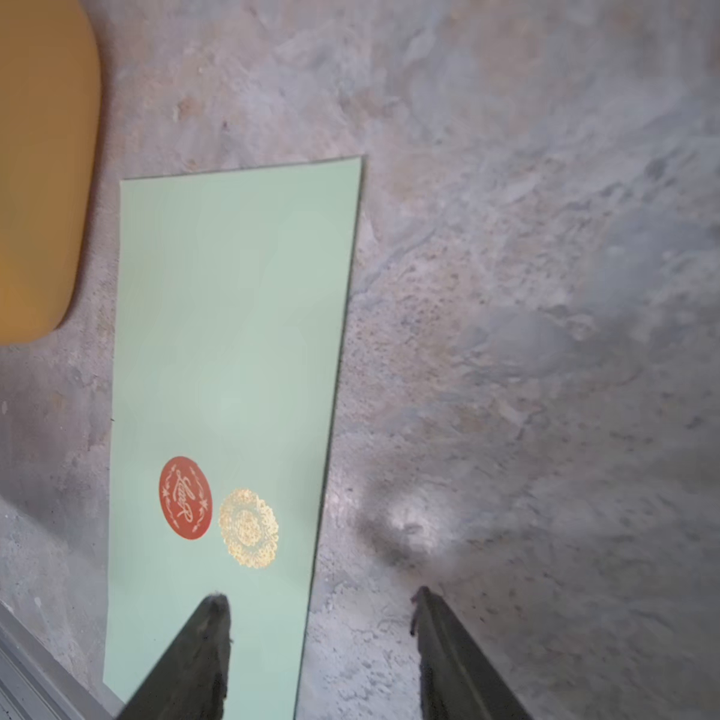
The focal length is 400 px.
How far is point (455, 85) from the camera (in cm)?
9.6
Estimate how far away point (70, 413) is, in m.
0.205
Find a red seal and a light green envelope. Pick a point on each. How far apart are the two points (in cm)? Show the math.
Red seal: at (186, 493), depth ≈ 16.0 cm
Light green envelope: at (234, 243), depth ≈ 13.7 cm
Difference in the image plane ≈ 8.8 cm
Depth difference = 16.0 − 13.7 = 2.3 cm
Straight-line distance = √(difference in the image plane² + depth difference²) = √(8.8² + 2.3²) = 9.1 cm
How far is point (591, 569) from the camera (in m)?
0.088
